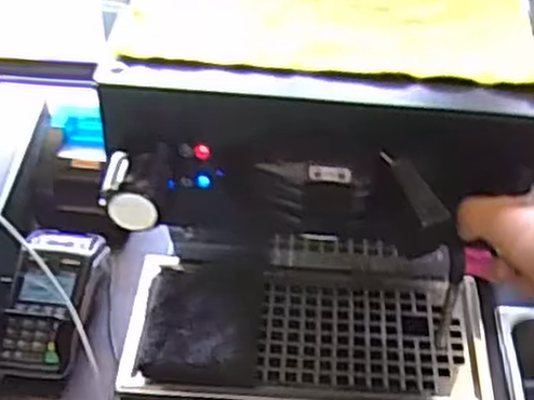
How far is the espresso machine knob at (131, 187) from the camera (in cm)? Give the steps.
Endpoints: (137, 154), (137, 233)
Real span ≈ 5.0 cm
Apparent span = 233 - 154 = 79 px
Focal length ≈ 780 px
Distance = focal length · real span / apparent span = 780 · 5.0 / 79 = 49.4 cm
